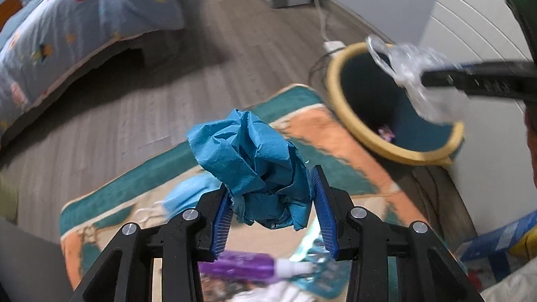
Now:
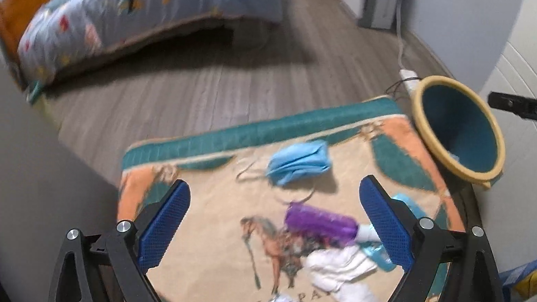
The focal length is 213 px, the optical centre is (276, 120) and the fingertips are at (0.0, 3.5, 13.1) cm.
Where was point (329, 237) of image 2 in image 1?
[247, 279]
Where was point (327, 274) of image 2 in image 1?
out of view
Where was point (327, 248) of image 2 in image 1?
[251, 288]
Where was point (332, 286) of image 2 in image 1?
out of view
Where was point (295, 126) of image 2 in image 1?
[185, 155]
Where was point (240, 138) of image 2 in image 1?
[135, 185]
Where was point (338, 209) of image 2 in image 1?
[253, 242]
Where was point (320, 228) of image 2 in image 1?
[234, 270]
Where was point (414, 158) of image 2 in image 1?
[338, 157]
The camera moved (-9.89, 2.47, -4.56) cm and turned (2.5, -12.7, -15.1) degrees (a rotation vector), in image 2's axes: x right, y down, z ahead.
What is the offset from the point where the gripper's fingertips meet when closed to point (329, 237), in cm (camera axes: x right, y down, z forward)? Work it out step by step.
Same point in image 1: (247, 279)
Lens distortion: too large to triangulate
Depth by eye: about 23.4 cm
Right of the camera: about 6.7 cm
Down from the camera: about 14.7 cm
From the fingertips = (right, down, depth) - fingertips = (6.7, 14.7, 23.4) - (0.0, 3.5, 13.1) = (6.7, 11.2, 10.3) cm
Between the fingers? no
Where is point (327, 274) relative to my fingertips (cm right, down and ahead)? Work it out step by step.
Same point in image 1: out of view, so can't triangulate
Depth by eye: about 19.3 cm
Right of the camera: about 5.9 cm
Down from the camera: about 17.5 cm
From the fingertips = (right, down, depth) - fingertips = (5.9, 17.5, 19.3) - (0.0, 3.5, 13.1) = (5.9, 14.0, 6.2) cm
Between the fingers? no
